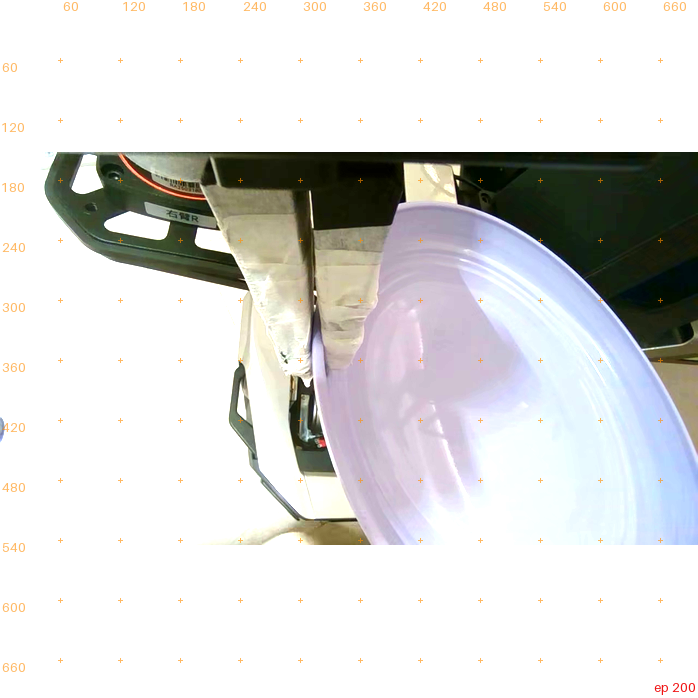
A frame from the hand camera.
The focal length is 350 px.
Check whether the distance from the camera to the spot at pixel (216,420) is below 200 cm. yes
